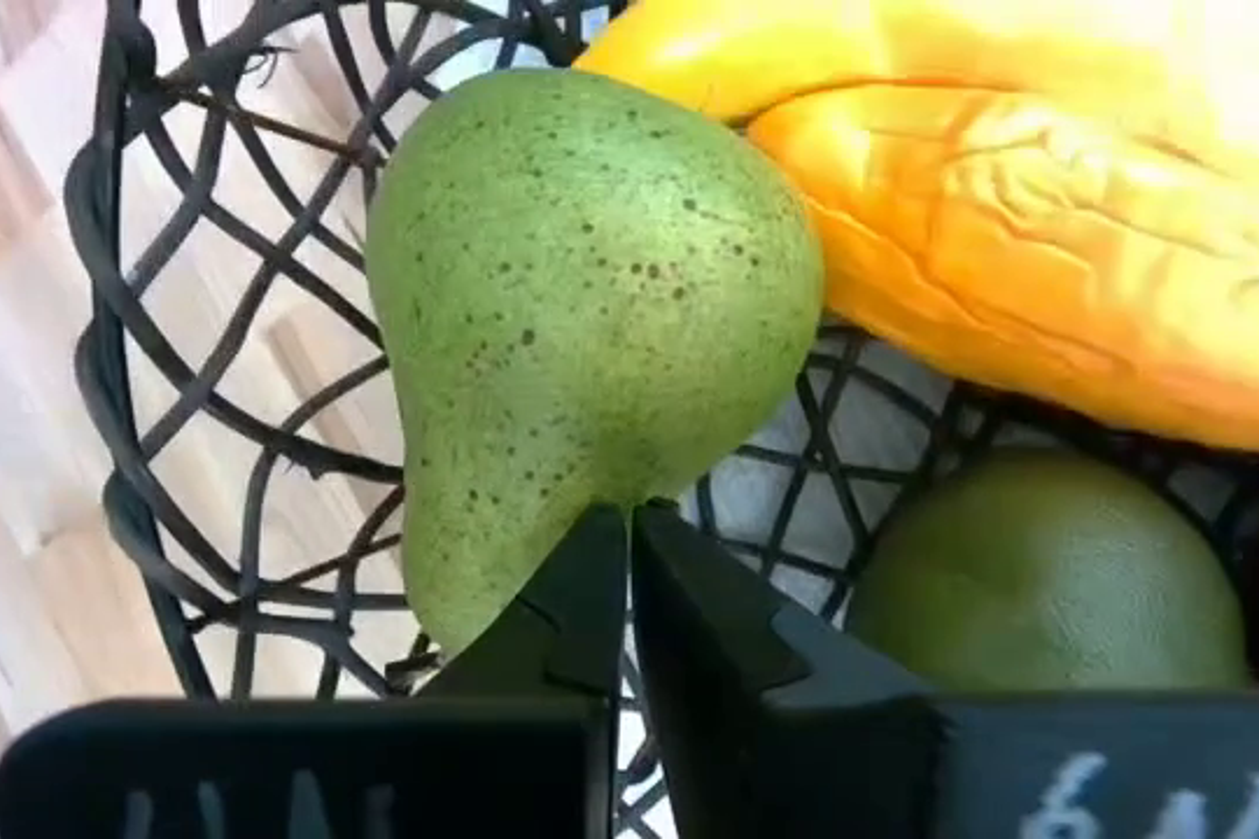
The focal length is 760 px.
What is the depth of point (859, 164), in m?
0.133
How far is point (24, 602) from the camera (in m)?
0.274
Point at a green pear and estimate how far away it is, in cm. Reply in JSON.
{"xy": [595, 252], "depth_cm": 10.5}
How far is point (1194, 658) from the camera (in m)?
0.126
